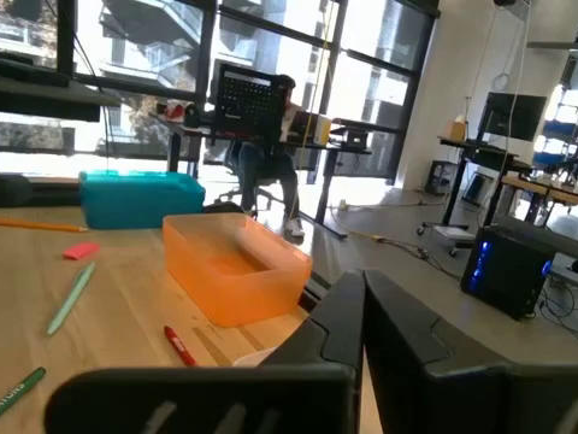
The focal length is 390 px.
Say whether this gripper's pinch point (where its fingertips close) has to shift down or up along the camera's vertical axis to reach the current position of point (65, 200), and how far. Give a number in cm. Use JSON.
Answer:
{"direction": "up", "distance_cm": 4.6}

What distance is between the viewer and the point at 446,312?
7.824 feet

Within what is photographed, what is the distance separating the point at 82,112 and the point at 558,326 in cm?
286.6

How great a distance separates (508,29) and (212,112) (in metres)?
4.245

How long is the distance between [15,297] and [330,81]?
4257 mm

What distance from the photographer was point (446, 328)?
0.068m

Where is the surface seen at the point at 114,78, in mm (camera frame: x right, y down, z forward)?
(-1445, -1156, 3418)

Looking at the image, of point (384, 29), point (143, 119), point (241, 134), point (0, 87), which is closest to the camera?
point (0, 87)

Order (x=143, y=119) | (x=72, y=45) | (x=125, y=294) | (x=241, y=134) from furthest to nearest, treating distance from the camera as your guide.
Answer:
(x=143, y=119), (x=241, y=134), (x=72, y=45), (x=125, y=294)

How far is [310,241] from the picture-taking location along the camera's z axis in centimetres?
320.8

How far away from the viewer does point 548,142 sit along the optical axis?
4190mm

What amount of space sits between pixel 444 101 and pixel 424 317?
5445mm

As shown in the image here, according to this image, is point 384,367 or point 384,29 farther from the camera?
point 384,29

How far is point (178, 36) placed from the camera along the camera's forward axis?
350.3 cm

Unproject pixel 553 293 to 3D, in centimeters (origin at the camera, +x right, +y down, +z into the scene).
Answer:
(208.3, 60.4, 285.9)

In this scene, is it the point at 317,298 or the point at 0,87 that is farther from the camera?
the point at 0,87

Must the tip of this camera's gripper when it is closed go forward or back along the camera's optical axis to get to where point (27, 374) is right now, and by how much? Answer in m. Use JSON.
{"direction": "forward", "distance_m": 0.226}

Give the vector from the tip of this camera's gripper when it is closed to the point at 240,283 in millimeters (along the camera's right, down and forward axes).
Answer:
(-71, 51, 307)

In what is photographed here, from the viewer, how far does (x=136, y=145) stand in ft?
12.051

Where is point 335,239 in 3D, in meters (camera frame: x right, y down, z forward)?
(0.410, 0.192, 3.365)

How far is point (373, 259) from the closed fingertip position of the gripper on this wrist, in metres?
3.025

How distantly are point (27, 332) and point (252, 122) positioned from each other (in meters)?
2.313

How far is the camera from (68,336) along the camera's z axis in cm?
38.5

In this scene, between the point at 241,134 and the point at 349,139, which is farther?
the point at 349,139

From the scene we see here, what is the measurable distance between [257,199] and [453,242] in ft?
5.948

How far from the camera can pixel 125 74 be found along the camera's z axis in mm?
3446

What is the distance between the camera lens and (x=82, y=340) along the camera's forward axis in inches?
15.06
